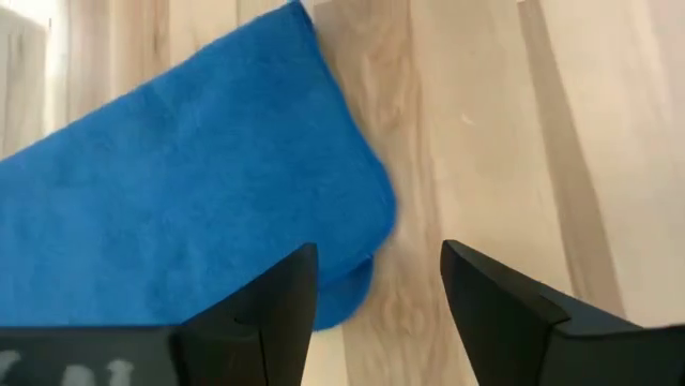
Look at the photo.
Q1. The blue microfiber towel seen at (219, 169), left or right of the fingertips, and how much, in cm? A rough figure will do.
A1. Best guess: 7 cm to the left.

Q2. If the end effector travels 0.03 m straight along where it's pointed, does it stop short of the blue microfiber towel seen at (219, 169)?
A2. Yes

